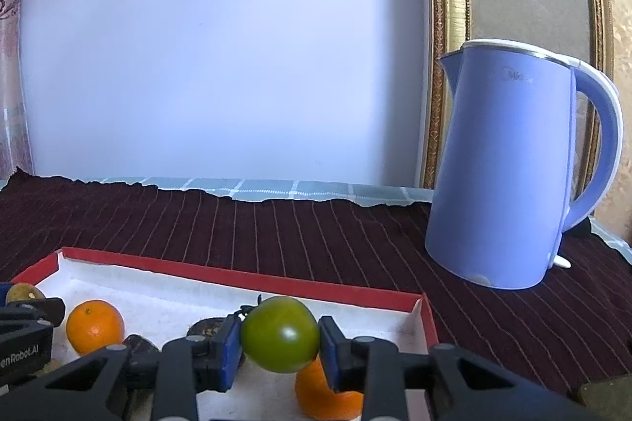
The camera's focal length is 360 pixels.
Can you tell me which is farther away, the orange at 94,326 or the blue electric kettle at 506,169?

The blue electric kettle.

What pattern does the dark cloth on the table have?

Thin, light stripes

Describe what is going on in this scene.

A black robotic gripper is holding a green tomato above a shallow white box with a red rim that has oranges and other items in it. The box sits on a dark striped cloth, and a blue kettle stands to the right. Behind them are a pale wall and part of an ornate gold frame.

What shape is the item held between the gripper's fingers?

It is round, like a slightly flattened ball.

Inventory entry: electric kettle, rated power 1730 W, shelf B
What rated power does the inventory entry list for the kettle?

The entry lists a rated power of 1730 W.

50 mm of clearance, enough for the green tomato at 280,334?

Yep.

